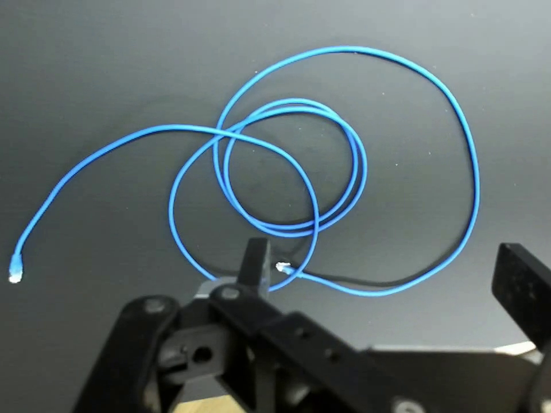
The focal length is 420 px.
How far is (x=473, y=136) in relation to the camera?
54.1 cm

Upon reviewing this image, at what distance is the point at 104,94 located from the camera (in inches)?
20.20

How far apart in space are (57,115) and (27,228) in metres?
0.158

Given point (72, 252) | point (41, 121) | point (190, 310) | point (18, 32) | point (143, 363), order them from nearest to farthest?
1. point (143, 363)
2. point (190, 310)
3. point (18, 32)
4. point (41, 121)
5. point (72, 252)

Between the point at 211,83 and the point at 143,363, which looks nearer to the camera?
the point at 143,363

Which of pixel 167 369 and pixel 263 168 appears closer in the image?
pixel 167 369

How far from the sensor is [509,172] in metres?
0.561

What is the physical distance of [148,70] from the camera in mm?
504

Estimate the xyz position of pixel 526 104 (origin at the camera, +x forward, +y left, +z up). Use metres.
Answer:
(0.528, -0.327, 0.134)

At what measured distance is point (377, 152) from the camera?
1.789 feet

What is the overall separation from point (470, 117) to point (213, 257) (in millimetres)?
393

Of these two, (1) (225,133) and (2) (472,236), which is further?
(2) (472,236)

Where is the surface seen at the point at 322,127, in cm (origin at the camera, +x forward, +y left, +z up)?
(53.1, -6.0, 10.0)

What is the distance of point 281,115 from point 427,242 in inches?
11.01

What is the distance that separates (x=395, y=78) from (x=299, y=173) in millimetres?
169

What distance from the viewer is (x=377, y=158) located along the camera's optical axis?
0.548m

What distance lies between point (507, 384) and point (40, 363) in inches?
28.14

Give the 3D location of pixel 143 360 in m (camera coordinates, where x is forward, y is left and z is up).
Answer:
(0.090, 0.027, -0.032)

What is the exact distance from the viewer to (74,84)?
1.667ft

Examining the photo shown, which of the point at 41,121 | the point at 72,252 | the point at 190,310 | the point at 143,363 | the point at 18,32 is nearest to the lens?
the point at 143,363

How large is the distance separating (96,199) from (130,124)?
0.109 m

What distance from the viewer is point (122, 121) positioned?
0.524 meters

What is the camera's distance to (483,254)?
60.6 centimetres
